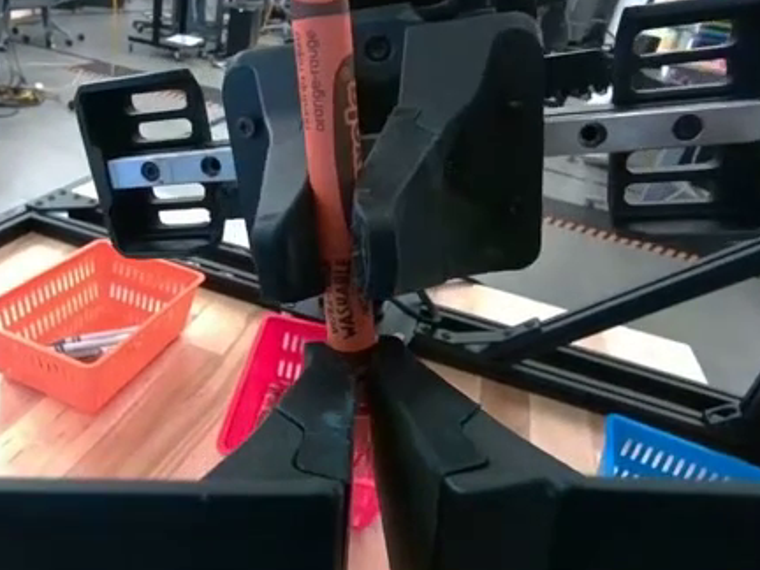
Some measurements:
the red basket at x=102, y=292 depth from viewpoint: 20.8 inches
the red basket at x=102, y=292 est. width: 6.4 inches
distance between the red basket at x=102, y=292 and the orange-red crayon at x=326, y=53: 19.1 inches
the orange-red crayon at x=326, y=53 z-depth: 3.4 inches
